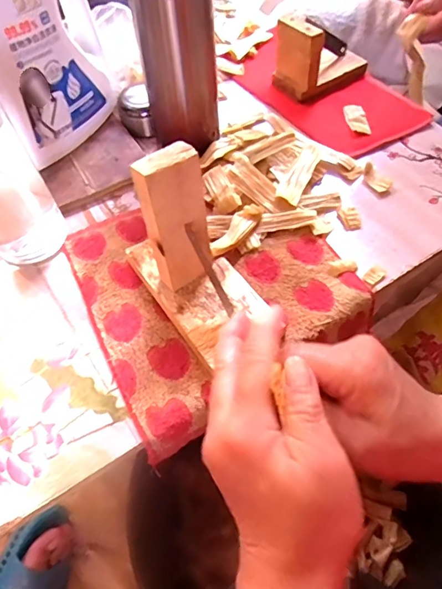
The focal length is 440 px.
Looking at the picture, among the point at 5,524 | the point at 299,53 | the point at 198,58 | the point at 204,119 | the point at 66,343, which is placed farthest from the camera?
the point at 299,53

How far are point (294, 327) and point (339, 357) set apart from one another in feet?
0.438

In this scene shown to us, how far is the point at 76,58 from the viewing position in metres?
0.438

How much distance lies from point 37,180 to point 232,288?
0.661ft

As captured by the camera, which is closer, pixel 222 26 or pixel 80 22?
pixel 80 22

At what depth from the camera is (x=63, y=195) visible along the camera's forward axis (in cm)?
45.3

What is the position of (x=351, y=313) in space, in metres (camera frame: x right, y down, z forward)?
(0.115, 0.017, 0.385)

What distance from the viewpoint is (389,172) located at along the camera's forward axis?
0.466 meters

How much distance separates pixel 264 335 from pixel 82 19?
1.359ft

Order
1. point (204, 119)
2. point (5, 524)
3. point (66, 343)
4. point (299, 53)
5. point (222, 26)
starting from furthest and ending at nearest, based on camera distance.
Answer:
point (222, 26) → point (299, 53) → point (204, 119) → point (66, 343) → point (5, 524)

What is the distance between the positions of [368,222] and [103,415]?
305mm

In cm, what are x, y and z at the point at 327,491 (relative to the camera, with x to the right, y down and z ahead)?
(4.8, 8.8, 19.6)

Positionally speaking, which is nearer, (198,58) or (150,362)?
(150,362)

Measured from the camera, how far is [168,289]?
375 mm

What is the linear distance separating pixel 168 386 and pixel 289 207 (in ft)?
0.690

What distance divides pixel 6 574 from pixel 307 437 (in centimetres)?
41.3

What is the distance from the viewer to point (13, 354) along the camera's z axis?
0.370 metres

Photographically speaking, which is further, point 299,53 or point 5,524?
point 299,53

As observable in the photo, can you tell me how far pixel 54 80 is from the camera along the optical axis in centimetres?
42.6

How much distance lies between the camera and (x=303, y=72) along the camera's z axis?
1.689 feet

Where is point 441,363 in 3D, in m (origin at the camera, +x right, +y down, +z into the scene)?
(0.269, 0.085, 0.533)

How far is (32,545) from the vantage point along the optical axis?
454 millimetres

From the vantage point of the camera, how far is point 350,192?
449 mm
